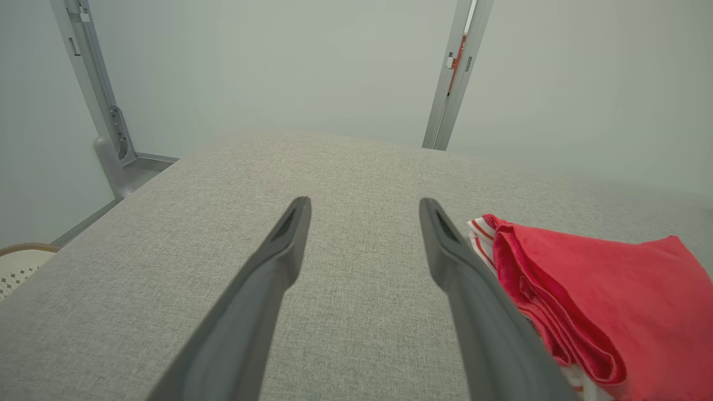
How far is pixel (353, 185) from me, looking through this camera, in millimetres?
approximately 340 mm
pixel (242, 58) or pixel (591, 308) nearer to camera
pixel (591, 308)
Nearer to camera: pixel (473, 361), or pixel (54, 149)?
pixel (473, 361)
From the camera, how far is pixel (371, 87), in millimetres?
approximately 732 mm
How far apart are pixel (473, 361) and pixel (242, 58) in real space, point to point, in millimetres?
approximately 850 mm
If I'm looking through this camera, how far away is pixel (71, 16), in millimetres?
approximately 670 mm
